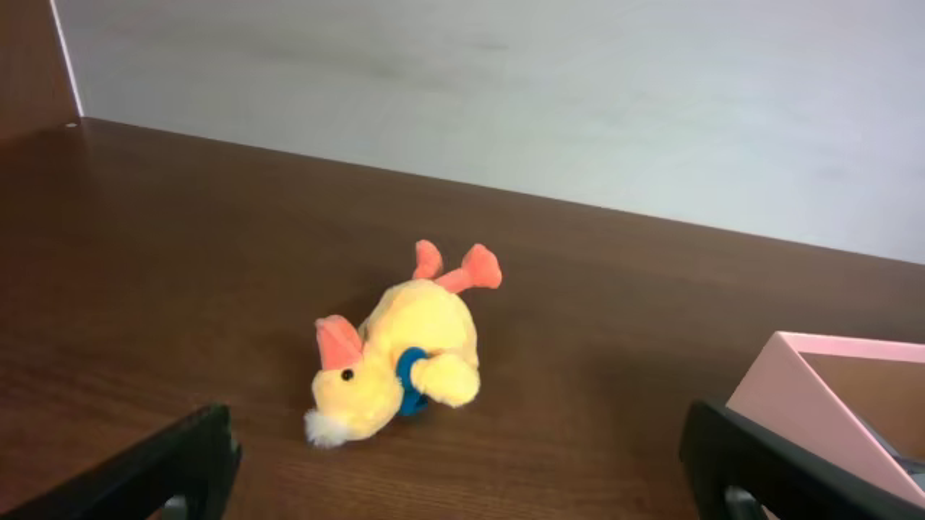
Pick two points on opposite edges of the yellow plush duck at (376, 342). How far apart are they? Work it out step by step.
Actual size ≈ 9.6 cm
Endpoints: (317, 336), (476, 354)
Size in the image = √((476 - 317)² + (354 - 336)²) = 160 px
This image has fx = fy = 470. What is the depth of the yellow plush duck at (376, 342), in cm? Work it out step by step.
Distance from the camera = focal length × actual size / size in the image = 470 × 9.6 / 160 = 28.2 cm
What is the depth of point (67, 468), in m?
0.23
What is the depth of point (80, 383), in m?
0.28
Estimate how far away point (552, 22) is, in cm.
52.2
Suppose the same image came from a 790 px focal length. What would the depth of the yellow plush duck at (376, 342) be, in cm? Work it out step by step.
Distance from the camera = focal length × actual size / size in the image = 790 × 9.6 / 160 = 47.4 cm
